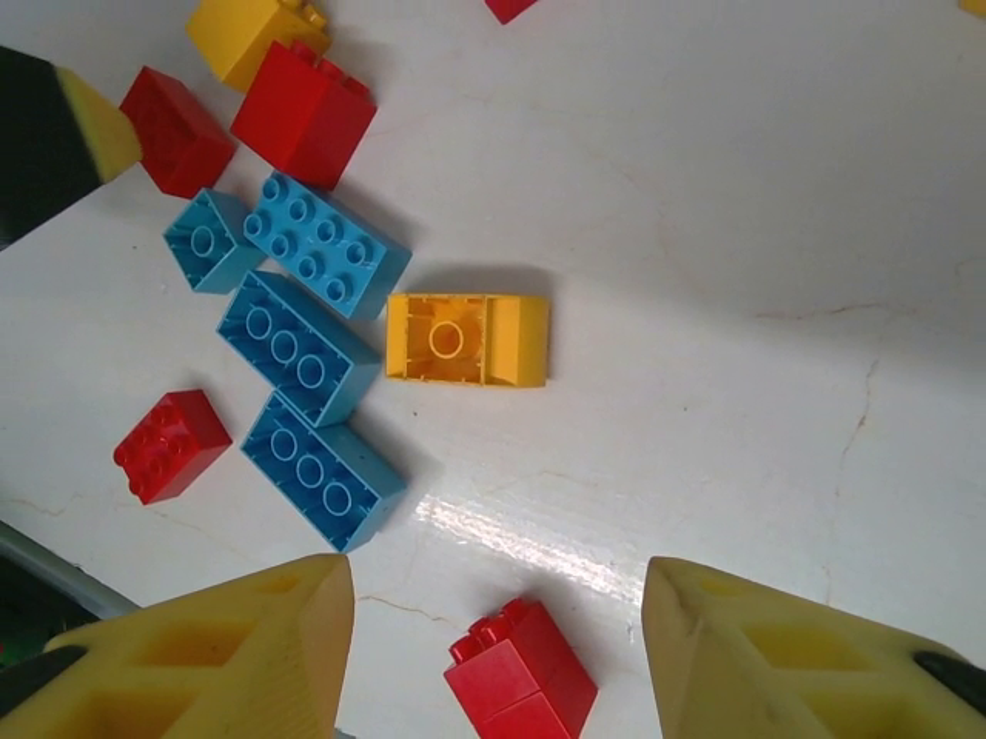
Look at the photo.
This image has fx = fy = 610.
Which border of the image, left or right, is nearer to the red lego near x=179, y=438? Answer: Left
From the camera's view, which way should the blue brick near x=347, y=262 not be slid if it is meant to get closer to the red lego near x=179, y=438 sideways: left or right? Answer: Right
